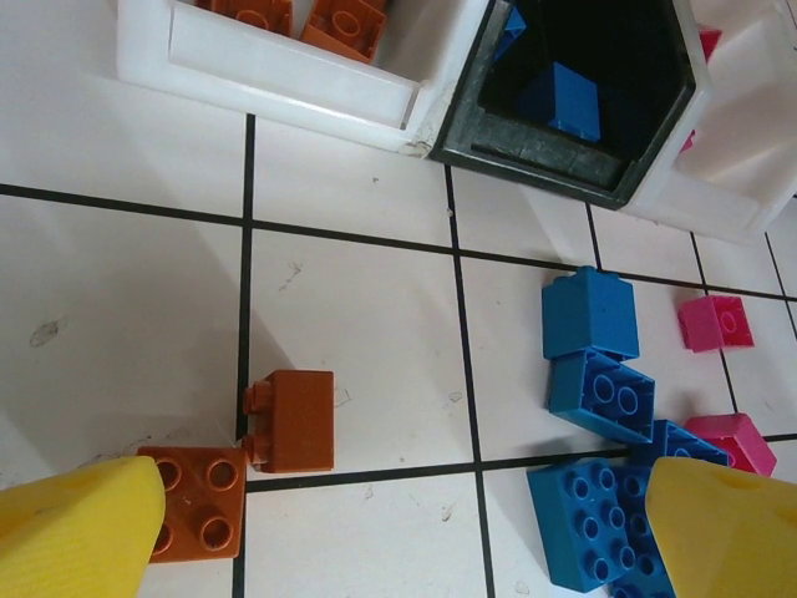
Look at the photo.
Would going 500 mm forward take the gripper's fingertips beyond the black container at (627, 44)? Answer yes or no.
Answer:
yes
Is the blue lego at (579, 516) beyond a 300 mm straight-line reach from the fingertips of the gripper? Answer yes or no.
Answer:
no
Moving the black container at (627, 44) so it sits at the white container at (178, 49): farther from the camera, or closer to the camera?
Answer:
closer
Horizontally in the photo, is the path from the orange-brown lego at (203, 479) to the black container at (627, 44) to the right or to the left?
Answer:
right
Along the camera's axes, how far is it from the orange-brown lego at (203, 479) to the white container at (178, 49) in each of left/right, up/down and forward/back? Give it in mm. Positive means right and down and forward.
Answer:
[-16, -138, +19]
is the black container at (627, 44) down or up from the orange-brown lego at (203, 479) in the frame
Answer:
up
